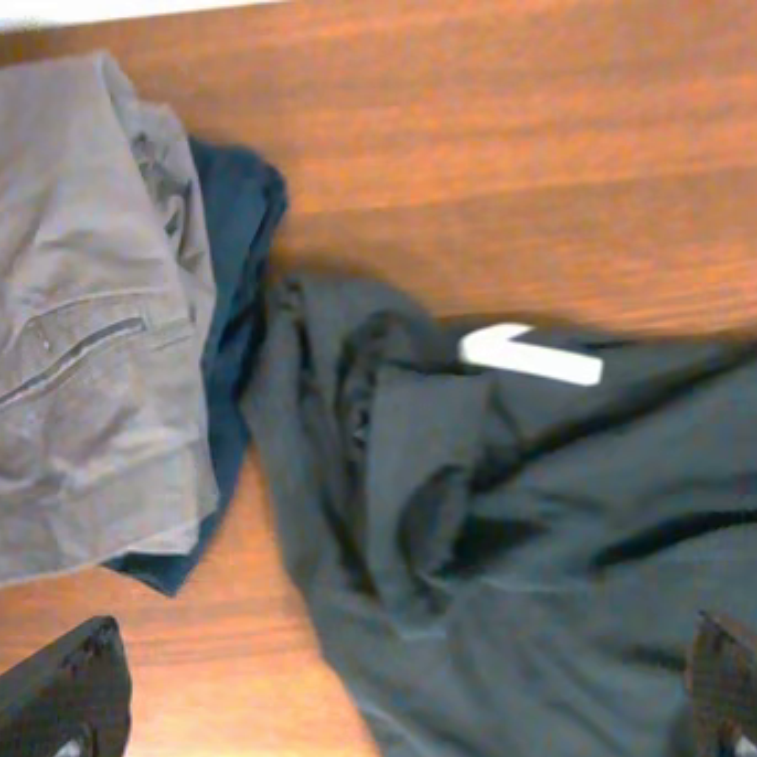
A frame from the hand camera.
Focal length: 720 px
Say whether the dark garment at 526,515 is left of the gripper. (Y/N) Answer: N
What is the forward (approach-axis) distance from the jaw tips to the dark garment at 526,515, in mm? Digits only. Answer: 268
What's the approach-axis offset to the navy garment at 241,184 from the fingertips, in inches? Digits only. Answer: 14.0
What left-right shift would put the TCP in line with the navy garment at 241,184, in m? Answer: left 0.099
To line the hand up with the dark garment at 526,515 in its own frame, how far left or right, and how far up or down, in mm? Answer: right 65, down 168
